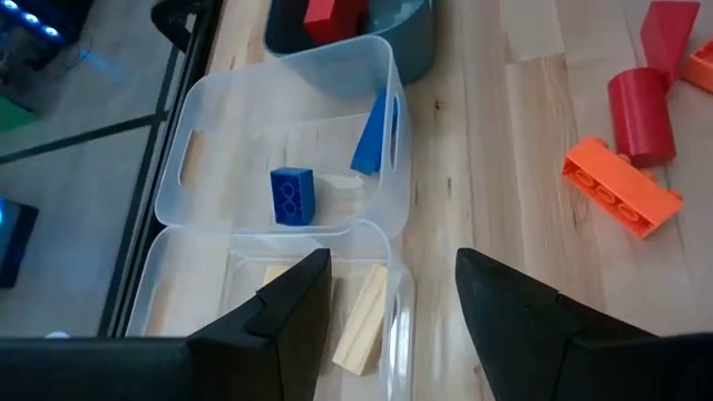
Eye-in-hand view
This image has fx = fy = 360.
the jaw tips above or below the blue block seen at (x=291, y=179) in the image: below
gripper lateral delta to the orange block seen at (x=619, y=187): 14 centimeters to the right
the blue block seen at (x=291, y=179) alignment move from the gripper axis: 7 centimeters to the left and 3 centimeters down
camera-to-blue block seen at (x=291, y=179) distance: 30 centimeters
